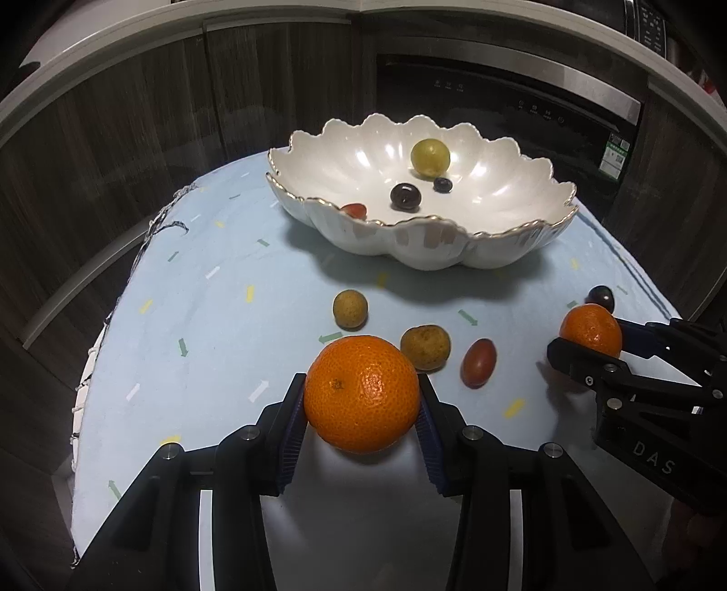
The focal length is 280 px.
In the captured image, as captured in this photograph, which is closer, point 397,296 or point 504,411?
point 504,411

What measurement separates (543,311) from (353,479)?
6.93 inches

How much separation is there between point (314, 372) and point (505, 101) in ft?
1.94

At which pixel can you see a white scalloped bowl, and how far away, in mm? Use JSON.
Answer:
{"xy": [409, 223], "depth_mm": 134}

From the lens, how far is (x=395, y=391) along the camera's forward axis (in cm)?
9.3

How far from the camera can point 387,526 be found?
9.9 cm

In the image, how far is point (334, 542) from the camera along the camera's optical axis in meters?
0.09

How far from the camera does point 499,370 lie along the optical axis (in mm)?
150

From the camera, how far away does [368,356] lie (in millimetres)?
98

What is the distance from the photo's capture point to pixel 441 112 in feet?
1.59

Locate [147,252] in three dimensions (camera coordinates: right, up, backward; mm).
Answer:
(-220, 61, -229)

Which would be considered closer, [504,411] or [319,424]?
[319,424]

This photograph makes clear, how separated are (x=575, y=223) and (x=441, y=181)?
18.2 centimetres

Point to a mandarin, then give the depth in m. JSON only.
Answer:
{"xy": [361, 408], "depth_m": 0.089}

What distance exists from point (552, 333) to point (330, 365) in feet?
0.54

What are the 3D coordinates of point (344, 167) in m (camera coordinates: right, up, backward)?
(-0.014, 0.167, -0.295)

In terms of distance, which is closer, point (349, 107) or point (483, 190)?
point (483, 190)

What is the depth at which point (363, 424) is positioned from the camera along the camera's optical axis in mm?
88

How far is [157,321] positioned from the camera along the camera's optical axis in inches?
6.97
